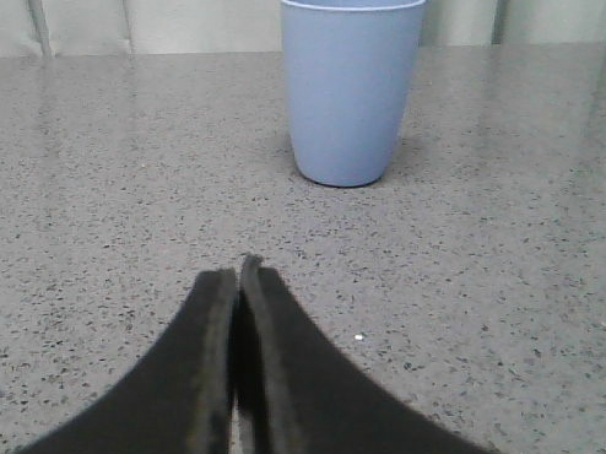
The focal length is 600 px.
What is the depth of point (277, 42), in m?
0.664
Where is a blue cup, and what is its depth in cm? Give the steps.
Pixel: (349, 86)
Edge pixels: (286, 87), (410, 87)
Apparent size = 410 − 286 = 124 px
True size ≈ 6.9 cm
Depth = focal length × true size ÷ apparent size = 600 × 6.9 ÷ 124 = 33.4 cm
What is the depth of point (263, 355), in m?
0.085
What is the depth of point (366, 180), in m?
0.354
